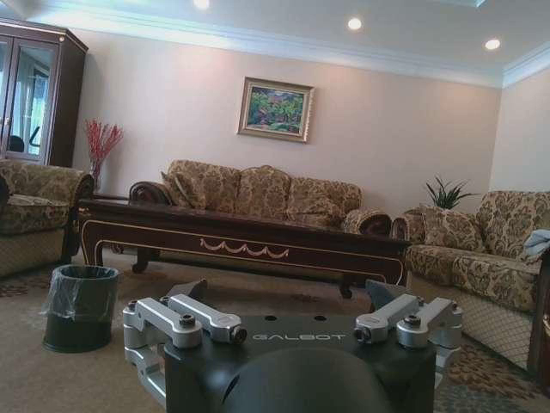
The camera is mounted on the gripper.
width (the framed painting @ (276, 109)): 77.2 cm
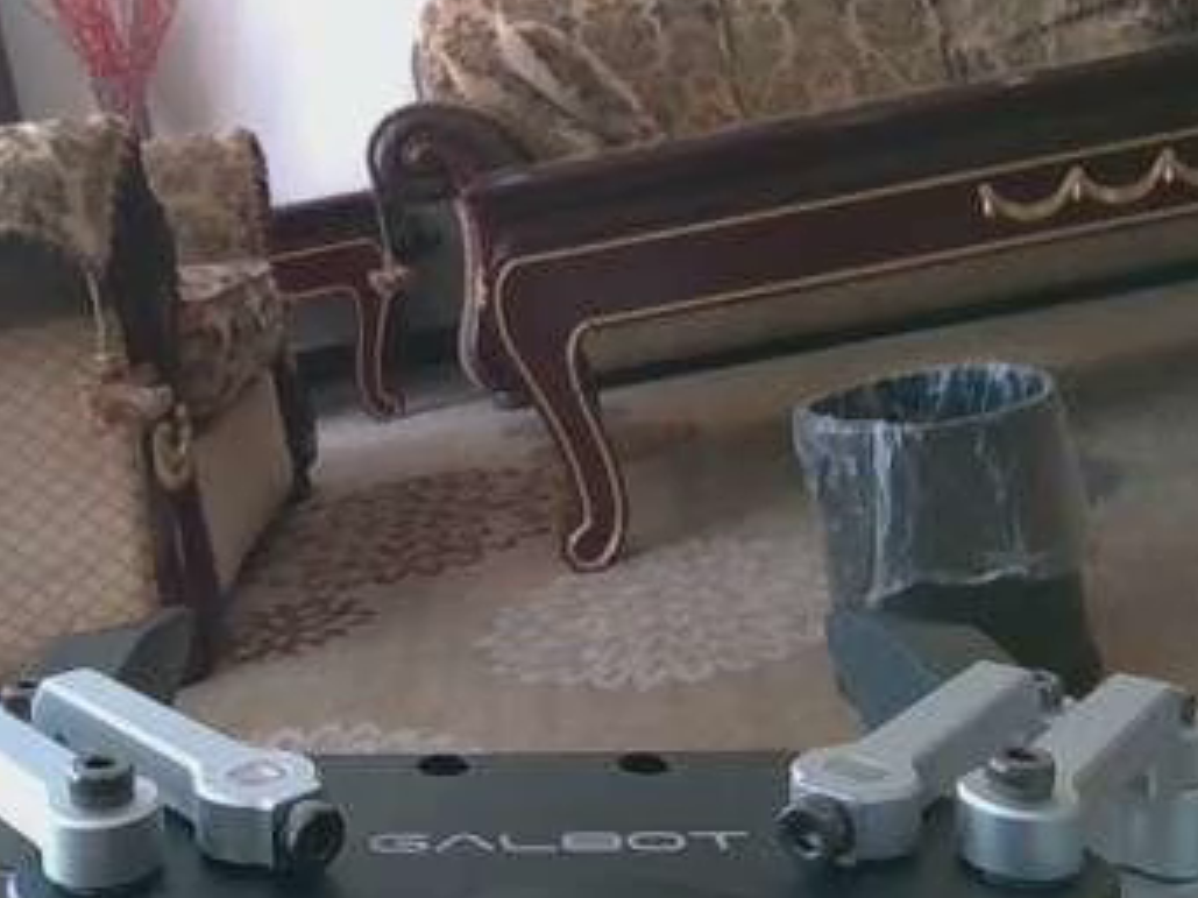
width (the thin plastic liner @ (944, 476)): 21.6 cm
